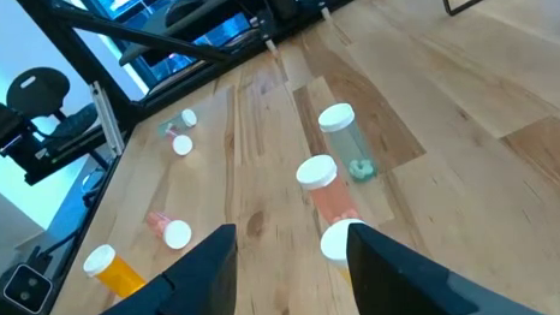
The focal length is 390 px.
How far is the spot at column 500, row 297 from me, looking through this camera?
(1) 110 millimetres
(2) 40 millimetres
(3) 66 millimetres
3

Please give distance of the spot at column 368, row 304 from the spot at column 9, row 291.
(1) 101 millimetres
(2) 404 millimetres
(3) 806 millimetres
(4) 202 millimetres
2

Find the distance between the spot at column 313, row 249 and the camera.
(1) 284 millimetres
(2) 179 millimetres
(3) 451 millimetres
1

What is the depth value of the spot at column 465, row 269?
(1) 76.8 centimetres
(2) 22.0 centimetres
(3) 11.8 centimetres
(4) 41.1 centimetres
2

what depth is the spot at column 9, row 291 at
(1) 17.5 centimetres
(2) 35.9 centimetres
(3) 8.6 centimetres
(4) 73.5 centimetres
2

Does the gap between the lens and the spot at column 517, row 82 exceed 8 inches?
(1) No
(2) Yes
2

